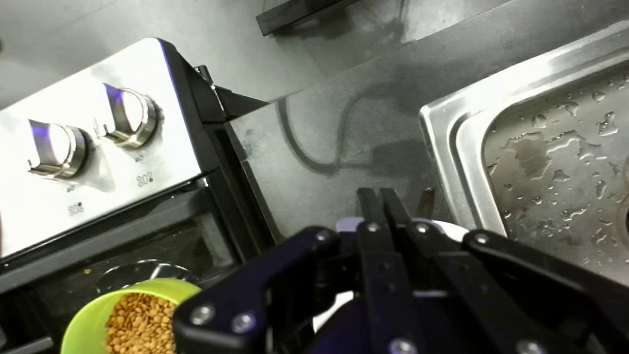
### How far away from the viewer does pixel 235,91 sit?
1.282 meters

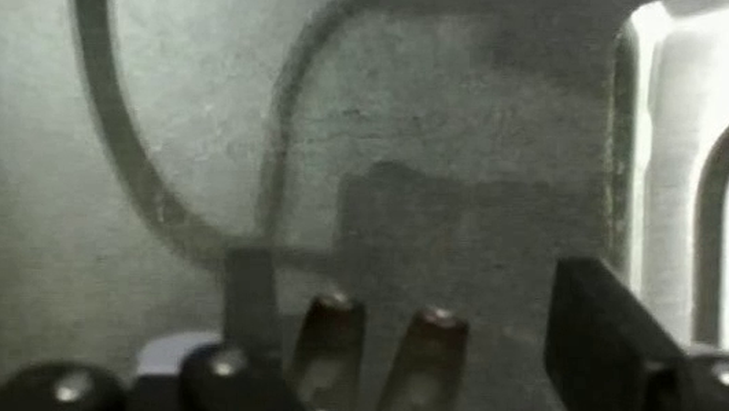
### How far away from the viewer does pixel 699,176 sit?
0.249 meters

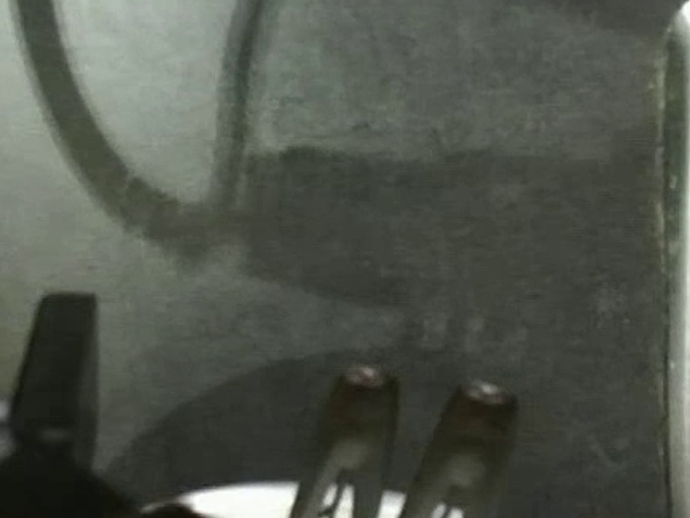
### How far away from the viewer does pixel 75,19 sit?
0.246 meters

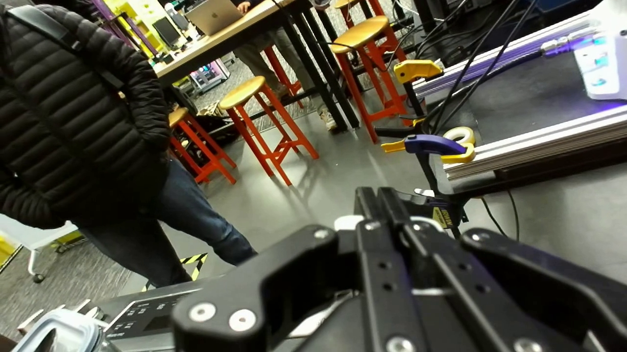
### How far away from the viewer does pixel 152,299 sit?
0.571 meters

